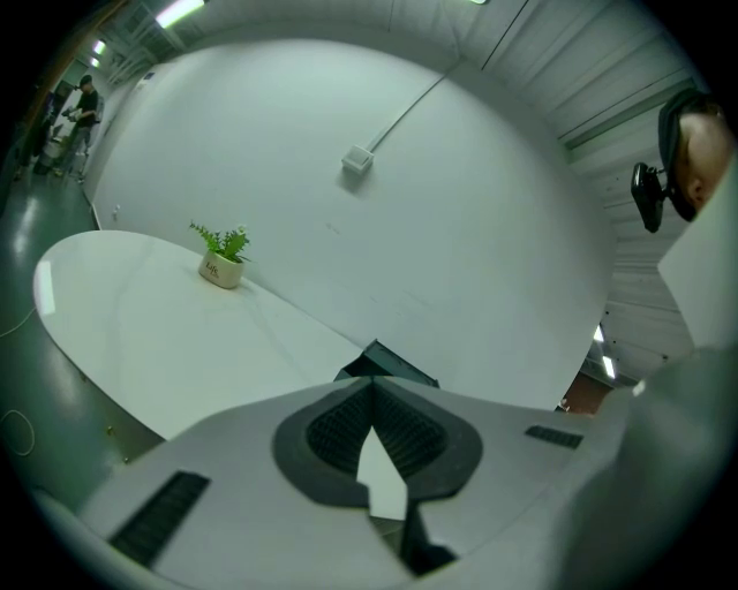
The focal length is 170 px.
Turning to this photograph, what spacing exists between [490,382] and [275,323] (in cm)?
96.0

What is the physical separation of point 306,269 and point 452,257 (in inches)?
21.76

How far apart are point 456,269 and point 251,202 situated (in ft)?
2.777

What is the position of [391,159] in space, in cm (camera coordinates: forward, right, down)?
(57.4, 8.3, -52.5)

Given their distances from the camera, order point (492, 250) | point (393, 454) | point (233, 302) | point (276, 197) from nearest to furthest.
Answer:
point (393, 454), point (233, 302), point (276, 197), point (492, 250)

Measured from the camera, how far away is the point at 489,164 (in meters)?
0.589

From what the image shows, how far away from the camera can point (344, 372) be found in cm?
32.3

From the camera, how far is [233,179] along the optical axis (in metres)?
0.543

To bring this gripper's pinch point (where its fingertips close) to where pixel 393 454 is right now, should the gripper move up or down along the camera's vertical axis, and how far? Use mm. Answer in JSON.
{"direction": "down", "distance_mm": 42}

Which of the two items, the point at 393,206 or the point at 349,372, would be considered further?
the point at 393,206

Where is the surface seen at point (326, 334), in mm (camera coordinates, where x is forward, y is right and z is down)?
(566, -145, 136)

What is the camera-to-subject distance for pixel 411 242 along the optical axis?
0.615m

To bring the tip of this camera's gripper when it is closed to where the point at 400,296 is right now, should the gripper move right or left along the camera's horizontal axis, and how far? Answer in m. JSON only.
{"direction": "right", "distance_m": 0.105}

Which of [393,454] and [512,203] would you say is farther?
[512,203]

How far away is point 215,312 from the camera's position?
0.306 m

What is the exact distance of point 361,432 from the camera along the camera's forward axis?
90mm

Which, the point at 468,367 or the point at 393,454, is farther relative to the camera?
the point at 468,367

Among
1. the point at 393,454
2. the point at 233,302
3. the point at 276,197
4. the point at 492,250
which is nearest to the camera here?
the point at 393,454

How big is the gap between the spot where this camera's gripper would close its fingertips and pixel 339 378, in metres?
0.253

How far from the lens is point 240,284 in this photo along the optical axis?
1.622ft

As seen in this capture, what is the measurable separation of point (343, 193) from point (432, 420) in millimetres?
684

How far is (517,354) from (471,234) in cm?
64.4

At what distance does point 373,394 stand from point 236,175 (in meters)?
0.913

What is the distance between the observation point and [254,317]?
0.394 metres

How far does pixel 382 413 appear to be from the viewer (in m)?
0.094

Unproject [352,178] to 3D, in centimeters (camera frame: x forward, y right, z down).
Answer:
(57.6, -6.6, -43.5)

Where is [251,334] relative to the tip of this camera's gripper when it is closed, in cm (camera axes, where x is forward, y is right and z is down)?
(22.4, -26.7, 3.6)
